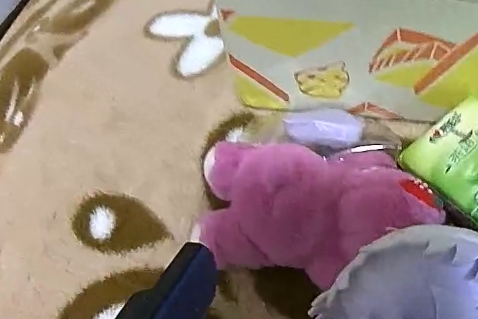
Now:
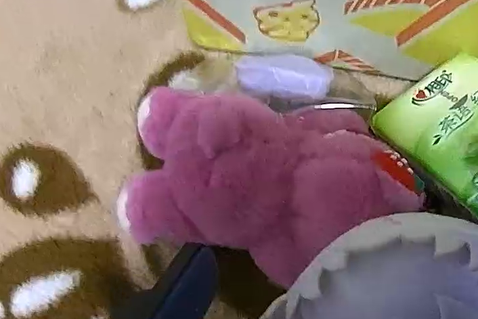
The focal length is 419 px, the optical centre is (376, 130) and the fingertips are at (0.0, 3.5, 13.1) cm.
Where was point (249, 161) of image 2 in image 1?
[303, 194]
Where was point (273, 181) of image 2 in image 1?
[323, 209]
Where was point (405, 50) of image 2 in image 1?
[421, 98]
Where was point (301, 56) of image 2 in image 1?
[336, 109]
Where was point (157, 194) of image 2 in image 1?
[227, 227]
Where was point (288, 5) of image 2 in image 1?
[323, 68]
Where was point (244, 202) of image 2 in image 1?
[300, 228]
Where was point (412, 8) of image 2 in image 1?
[423, 63]
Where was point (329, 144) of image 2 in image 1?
[365, 177]
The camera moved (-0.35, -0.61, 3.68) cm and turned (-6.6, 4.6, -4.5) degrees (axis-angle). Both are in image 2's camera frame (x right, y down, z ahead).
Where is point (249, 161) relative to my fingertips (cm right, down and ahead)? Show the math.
Same point in image 1: (303, 194)
Lens distortion: small
Without the rotation = (303, 194) rotated by (6.6, -4.6, 4.5) degrees = (266, 139)
Shift in y = 139 - 161 = -22 px
Pixels from centre = 139 - 130 = 9 px
Depth = (focal length * move down - pixels from centre * move ahead) / shift = (419 * (-0.61) - 9 * 3.68) / (-22) = (-255.59 - 33.12) / (-22) = -288.71 / (-22) = 13.1 cm
Right of the camera = (x - centre x) * depth / focal length = (249 - 376) * 13.1 / 419 = -4.0 cm
Down from the camera = (y - centre y) * depth / focal length = (161 - 130) * 13.1 / 419 = 1.0 cm
Offset = (right, down, depth) - fingertips = (-4.0, 1.0, 13.1) - (0.0, 3.5, 13.1) = (-4.0, -2.5, 0.0) cm
Between the fingers? no
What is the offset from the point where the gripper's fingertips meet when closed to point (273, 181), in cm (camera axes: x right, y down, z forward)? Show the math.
Same point in image 1: (323, 209)
Lens distortion: small
Without the rotation = (323, 209) rotated by (6.6, -4.6, 4.5) degrees = (285, 155)
Shift in y = 155 - 181 = -26 px
Pixels from centre = 155 - 130 = 25 px
Depth = (focal length * move down - pixels from centre * move ahead) / shift = (419 * (-0.61) - 25 * 3.68) / (-26) = (-255.59 - 92) / (-26) = -347.59 / (-26) = 13.4 cm
Right of the camera = (x - centre x) * depth / focal length = (273 - 376) * 13.4 / 419 = -3.3 cm
Down from the camera = (y - centre y) * depth / focal length = (181 - 130) * 13.4 / 419 = 1.6 cm
Offset = (right, down, depth) - fingertips = (-3.3, 1.6, 13.4) - (0.0, 3.5, 13.1) = (-3.3, -1.9, 0.3) cm
Between the fingers? maybe
